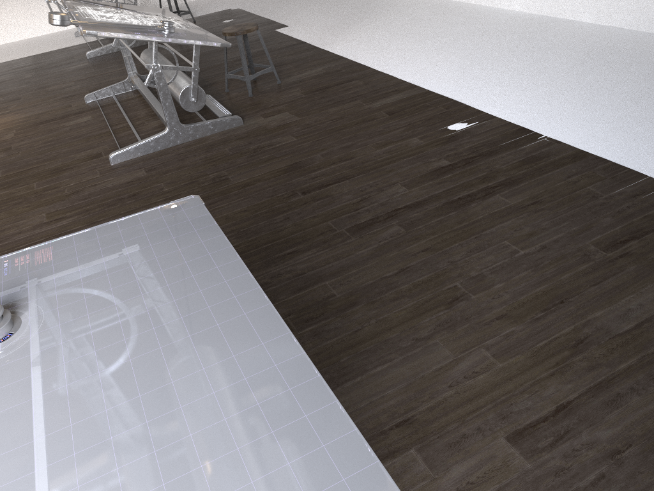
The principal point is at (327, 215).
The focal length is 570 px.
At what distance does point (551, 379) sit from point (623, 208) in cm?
114

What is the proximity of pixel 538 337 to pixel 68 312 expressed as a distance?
1.53 metres

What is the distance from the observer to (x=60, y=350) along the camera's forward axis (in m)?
1.09

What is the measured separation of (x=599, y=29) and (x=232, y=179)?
364 cm

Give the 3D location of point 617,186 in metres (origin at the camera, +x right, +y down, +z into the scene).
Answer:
(1.42, -0.14, 2.75)

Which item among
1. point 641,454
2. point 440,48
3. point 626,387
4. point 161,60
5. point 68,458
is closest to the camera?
point 68,458

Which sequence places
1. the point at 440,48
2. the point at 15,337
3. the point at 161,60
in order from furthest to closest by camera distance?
the point at 440,48 → the point at 161,60 → the point at 15,337

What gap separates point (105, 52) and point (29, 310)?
6552 mm

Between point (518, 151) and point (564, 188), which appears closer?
point (564, 188)

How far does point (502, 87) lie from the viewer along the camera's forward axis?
412 cm

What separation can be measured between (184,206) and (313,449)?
890mm

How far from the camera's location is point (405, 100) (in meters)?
4.17

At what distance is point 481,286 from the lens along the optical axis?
227 centimetres

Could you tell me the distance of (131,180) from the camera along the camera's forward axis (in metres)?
3.64

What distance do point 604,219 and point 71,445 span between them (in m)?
2.35

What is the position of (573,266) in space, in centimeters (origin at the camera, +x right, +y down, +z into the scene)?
(100, 20, 229)

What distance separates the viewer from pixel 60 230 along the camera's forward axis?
3188 mm

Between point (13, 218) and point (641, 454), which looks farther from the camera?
point (13, 218)

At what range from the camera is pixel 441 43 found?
5.32 m

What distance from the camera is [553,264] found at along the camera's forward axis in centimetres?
231

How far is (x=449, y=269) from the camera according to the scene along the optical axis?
7.83 feet

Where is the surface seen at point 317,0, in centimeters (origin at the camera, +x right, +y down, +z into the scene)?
(-14, -308, 810)

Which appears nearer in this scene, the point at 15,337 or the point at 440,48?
the point at 15,337
